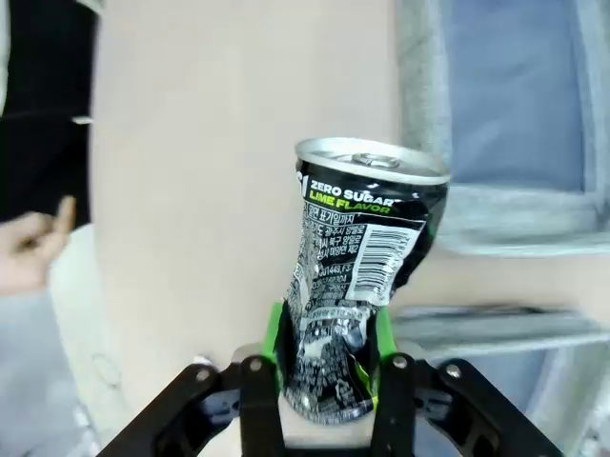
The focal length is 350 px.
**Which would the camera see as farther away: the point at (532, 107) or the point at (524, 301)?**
That's the point at (524, 301).

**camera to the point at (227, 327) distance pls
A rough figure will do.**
Its depth is about 12 in.

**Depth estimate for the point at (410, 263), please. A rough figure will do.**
The point at (410, 263) sits about 5 in away.

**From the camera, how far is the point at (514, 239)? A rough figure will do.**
It's roughly 8 in from the lens.

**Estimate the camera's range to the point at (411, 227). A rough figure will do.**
4 in or so.

